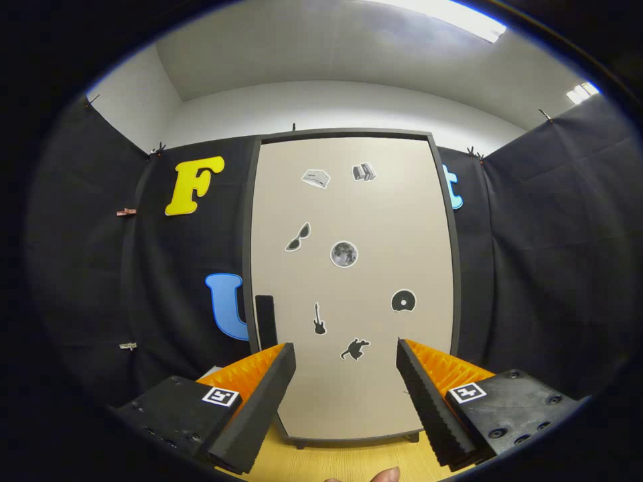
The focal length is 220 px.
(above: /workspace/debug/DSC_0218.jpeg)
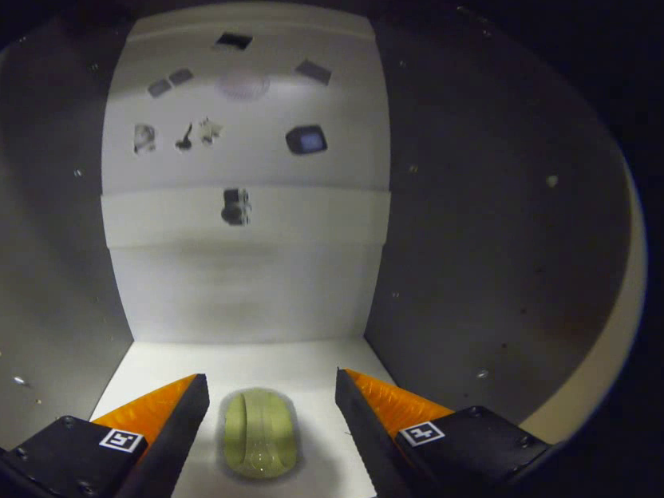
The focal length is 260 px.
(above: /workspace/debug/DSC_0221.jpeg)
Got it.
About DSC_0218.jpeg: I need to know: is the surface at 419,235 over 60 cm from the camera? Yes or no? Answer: No.
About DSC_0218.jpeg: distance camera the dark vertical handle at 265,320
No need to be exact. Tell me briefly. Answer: Estimated at 29 cm.
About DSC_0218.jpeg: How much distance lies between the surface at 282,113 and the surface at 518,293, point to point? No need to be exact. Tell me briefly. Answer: I'd say 163 cm.
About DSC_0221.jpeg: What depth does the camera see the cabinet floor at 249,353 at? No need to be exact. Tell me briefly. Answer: Estimated at 31 cm.
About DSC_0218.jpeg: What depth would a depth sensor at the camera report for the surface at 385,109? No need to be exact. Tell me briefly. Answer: About 111 cm.
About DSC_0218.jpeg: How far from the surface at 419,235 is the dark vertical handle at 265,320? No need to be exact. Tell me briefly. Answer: Straight line: 27 cm.
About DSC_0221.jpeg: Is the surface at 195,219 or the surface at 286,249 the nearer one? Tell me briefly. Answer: The surface at 195,219, I think.
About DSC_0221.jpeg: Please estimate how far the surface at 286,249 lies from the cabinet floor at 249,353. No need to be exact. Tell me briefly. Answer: Close to 17 cm.
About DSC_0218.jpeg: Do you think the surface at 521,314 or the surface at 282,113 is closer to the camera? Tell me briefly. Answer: Should be the surface at 521,314.
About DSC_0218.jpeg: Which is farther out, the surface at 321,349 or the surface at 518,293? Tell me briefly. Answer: The surface at 518,293 is more distant.
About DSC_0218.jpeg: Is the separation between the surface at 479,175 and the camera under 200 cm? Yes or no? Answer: Yes.
